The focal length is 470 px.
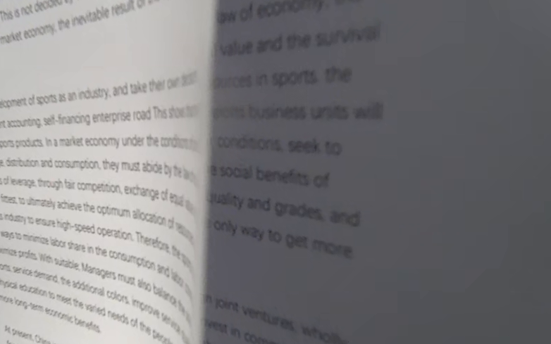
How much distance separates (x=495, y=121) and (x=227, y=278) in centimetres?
6.5

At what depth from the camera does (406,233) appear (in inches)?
3.68

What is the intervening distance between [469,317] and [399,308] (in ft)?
0.04

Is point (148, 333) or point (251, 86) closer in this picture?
point (251, 86)

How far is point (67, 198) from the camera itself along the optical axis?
14.2cm

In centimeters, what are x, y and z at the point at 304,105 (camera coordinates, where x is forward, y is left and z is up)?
(10.0, -0.5, 1.2)

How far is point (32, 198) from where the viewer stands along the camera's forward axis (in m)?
0.15

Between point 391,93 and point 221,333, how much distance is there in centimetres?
6.7

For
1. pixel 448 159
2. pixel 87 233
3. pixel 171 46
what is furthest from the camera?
pixel 87 233

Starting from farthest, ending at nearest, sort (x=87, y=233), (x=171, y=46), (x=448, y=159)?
(x=87, y=233)
(x=171, y=46)
(x=448, y=159)

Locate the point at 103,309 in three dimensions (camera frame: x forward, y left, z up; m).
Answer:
(0.142, 0.055, -0.041)

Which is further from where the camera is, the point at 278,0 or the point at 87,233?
the point at 87,233

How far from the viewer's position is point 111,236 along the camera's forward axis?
0.14 metres

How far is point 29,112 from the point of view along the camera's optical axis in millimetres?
145

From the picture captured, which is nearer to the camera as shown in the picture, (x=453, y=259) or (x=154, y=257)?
(x=453, y=259)

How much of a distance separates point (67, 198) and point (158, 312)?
0.151ft

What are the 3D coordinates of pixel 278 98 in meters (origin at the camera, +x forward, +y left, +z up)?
(0.102, 0.000, 0.014)

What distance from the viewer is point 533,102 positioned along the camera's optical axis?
82mm

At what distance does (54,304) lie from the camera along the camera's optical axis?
15.5 cm

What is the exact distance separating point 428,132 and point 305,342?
4.9 centimetres

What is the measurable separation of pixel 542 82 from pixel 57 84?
0.393ft

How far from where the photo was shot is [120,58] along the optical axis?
0.403 ft

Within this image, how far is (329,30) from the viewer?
95 millimetres
